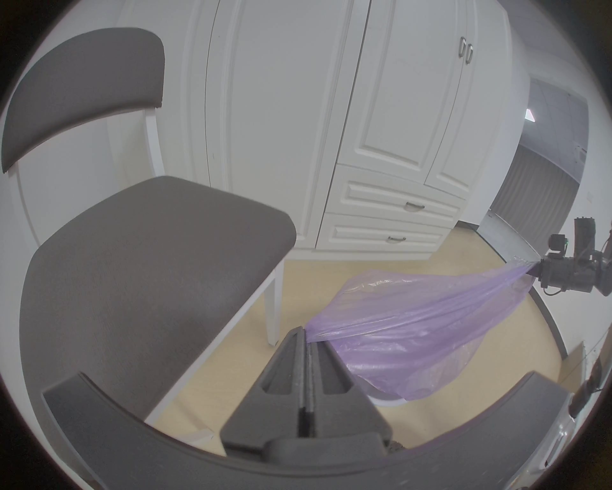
* **viewer distance to the spot at pixel x=323, y=150:** 46cm
* **more distant: the spot at pixel x=210, y=305 or the spot at pixel x=231, y=144:** the spot at pixel x=231, y=144
* **the spot at pixel x=217, y=300 z-depth:** 11cm
* **depth to the spot at pixel x=268, y=227:** 18cm
* **extra camera distance the spot at pixel x=312, y=256 compared to the spot at pixel x=283, y=310:** 19cm
